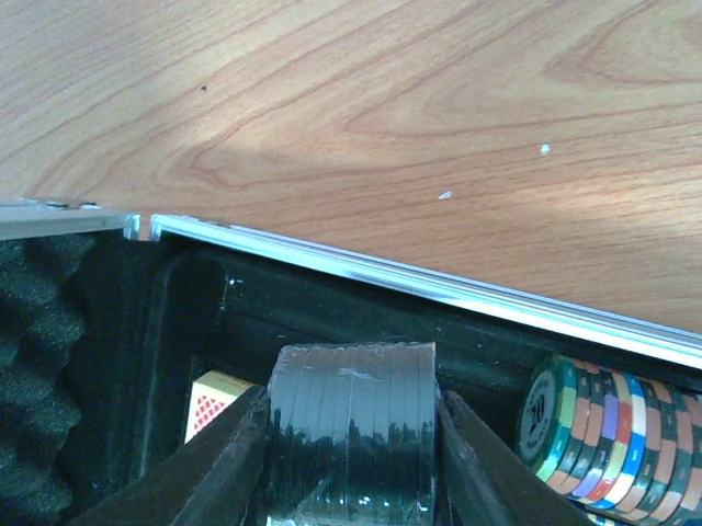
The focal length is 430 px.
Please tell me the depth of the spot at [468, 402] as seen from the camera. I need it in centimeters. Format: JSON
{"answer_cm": 15.1}

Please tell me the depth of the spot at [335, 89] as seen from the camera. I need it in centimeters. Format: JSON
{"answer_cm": 15.8}

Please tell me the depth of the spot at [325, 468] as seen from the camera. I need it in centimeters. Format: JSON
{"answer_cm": 7.7}

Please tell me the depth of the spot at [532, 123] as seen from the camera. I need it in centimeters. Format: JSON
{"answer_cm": 14.2}

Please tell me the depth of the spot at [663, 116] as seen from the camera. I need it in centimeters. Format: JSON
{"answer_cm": 13.2}

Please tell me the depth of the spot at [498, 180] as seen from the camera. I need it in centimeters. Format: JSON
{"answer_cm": 14.7}

